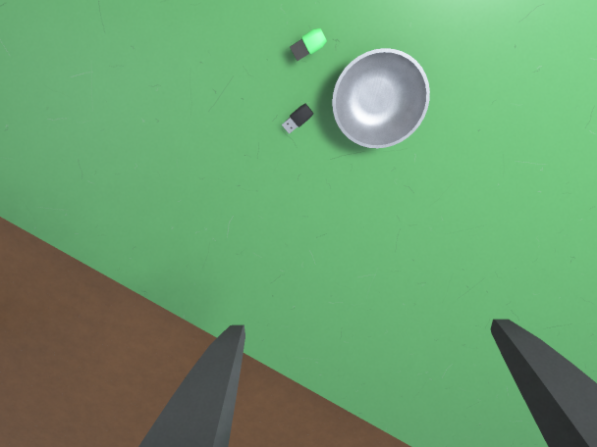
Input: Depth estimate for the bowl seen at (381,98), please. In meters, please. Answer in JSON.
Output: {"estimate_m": 0.379}
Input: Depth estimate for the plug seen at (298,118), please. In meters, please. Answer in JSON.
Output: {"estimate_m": 0.386}
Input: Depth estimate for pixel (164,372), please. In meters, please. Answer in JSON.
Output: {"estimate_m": 1.890}
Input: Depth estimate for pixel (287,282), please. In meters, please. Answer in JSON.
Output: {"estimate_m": 0.493}
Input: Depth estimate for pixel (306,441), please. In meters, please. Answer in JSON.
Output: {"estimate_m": 2.122}
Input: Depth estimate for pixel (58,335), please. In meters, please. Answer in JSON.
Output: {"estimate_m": 1.794}
